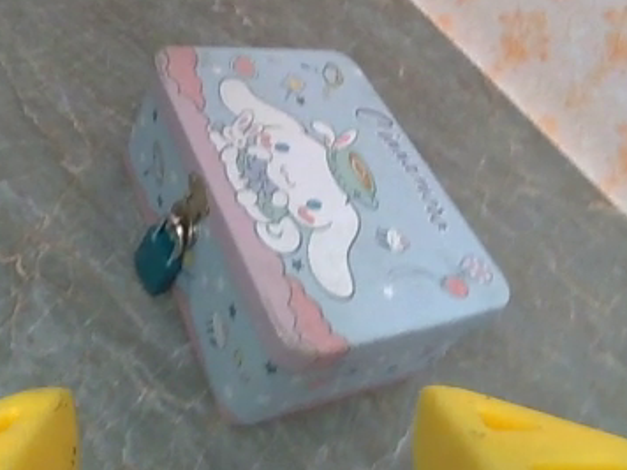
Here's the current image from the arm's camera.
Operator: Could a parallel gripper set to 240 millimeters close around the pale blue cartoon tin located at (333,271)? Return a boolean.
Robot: True
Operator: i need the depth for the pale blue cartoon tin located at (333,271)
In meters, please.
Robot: Around 0.286 meters.
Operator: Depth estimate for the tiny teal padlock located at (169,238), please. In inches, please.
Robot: Around 12.7 inches.
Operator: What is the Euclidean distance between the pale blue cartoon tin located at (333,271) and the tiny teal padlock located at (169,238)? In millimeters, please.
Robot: Around 81 millimeters.
